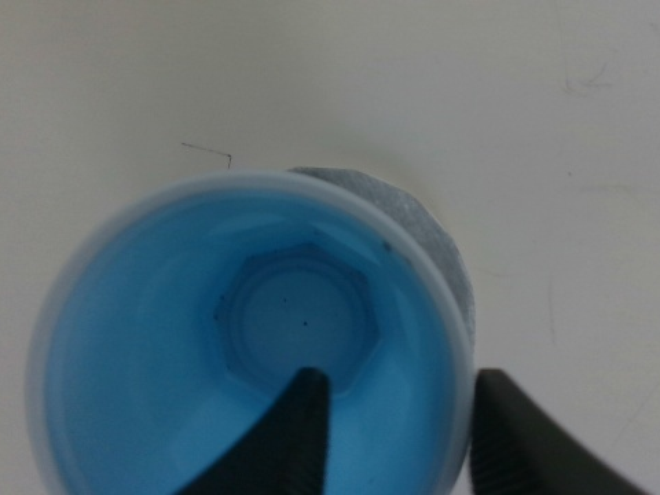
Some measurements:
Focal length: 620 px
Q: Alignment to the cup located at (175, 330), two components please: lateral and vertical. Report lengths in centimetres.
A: left 4.6cm, up 0.9cm
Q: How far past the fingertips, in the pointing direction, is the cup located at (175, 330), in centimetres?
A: 1.7cm
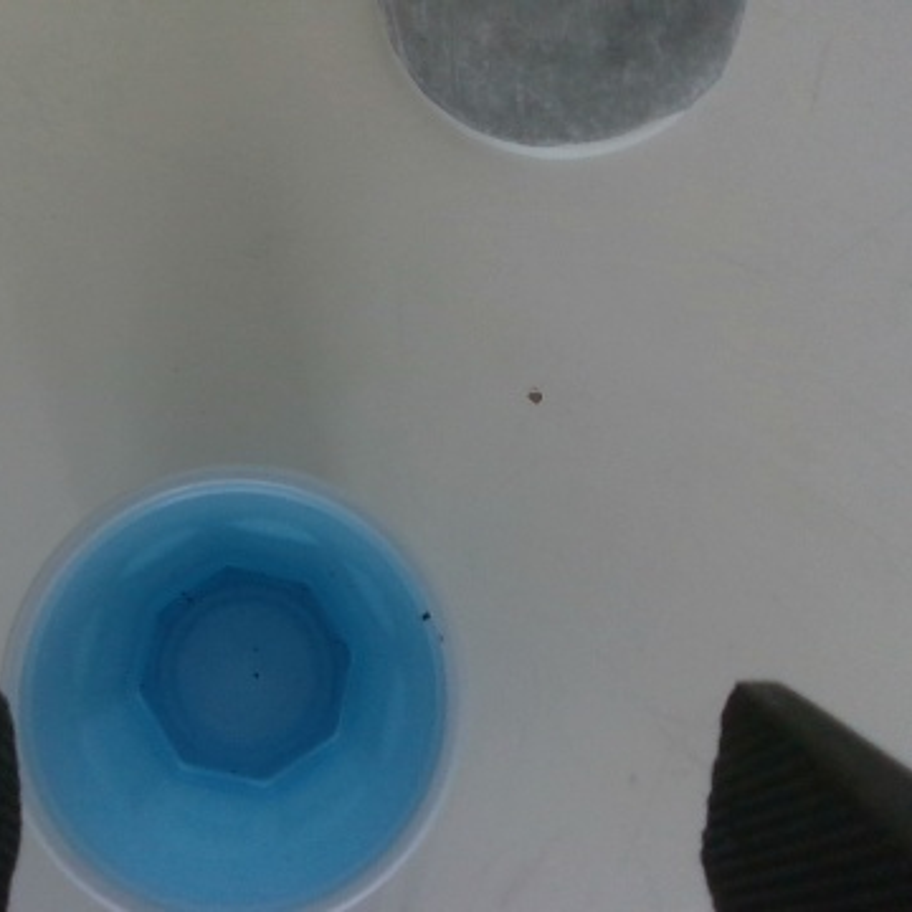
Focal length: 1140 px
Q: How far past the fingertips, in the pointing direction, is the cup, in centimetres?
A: 11.3cm
